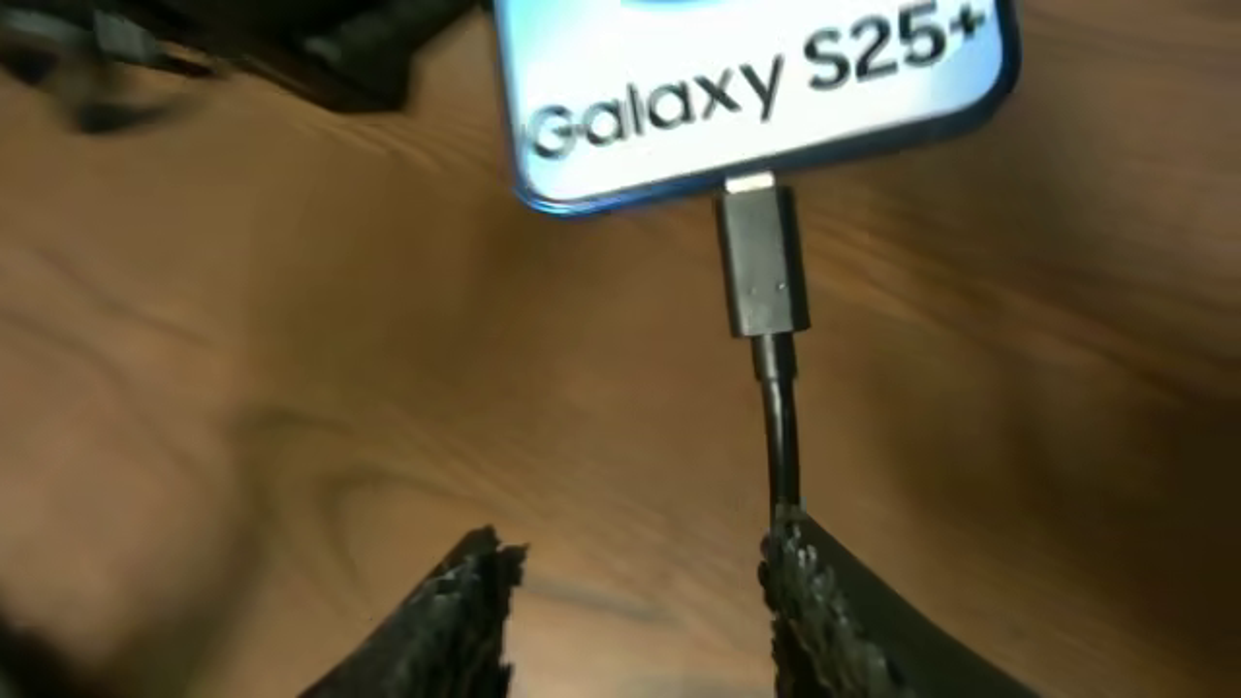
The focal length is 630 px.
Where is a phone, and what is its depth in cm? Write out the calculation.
Position in the image: (673, 95)
Opposite edges: (507, 107), (995, 107)
Size in the image = 995 − 507 = 488 px
Actual size ≈ 7.1 cm
Depth = focal length × actual size ÷ size in the image = 630 × 7.1 ÷ 488 = 9.2 cm
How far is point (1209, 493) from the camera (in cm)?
25.0
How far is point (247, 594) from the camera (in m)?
0.342
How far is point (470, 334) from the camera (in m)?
0.381
